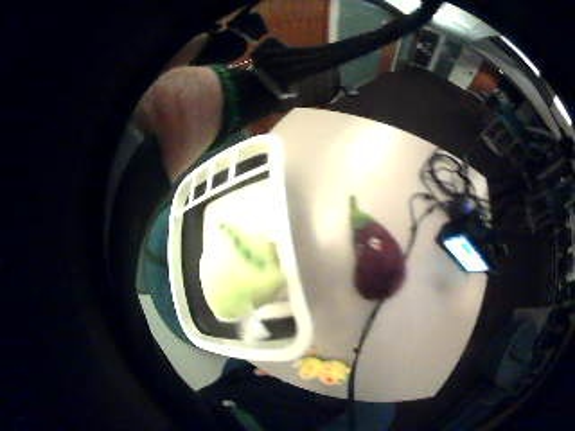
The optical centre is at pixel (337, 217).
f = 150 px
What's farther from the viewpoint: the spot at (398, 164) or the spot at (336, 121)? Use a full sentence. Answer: Comparing the spot at (398, 164) with the spot at (336, 121), the object at greater depth is the spot at (336, 121).
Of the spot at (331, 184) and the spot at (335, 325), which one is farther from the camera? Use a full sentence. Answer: As for the spot at (335, 325) and the spot at (331, 184), the farther away is the spot at (331, 184).
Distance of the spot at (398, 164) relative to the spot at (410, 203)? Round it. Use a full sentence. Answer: The distance of the spot at (410, 203) from the spot at (398, 164) is about 5 inches.
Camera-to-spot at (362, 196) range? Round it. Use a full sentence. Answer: From where the picture was taken, the spot at (362, 196) is about 13 inches away.
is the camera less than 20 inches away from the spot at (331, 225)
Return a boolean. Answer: true
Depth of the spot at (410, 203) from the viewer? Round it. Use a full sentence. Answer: The picture puts the spot at (410, 203) at a depth of 13 inches.
